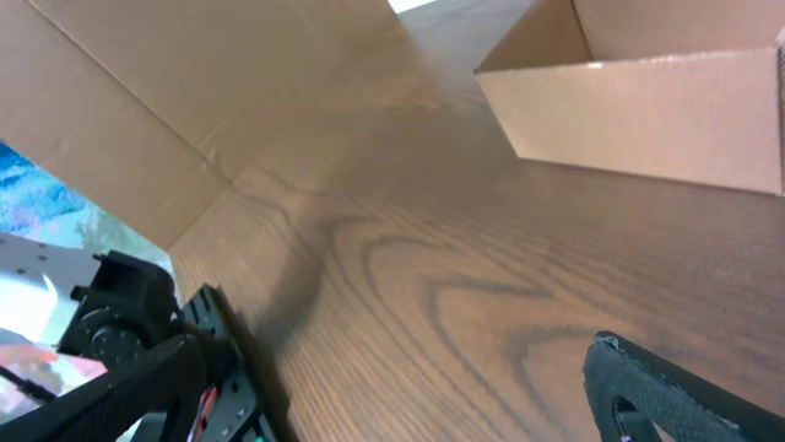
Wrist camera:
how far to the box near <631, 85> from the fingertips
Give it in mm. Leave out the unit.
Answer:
229
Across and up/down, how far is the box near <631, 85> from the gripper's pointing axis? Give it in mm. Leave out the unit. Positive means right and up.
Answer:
[141, 46]
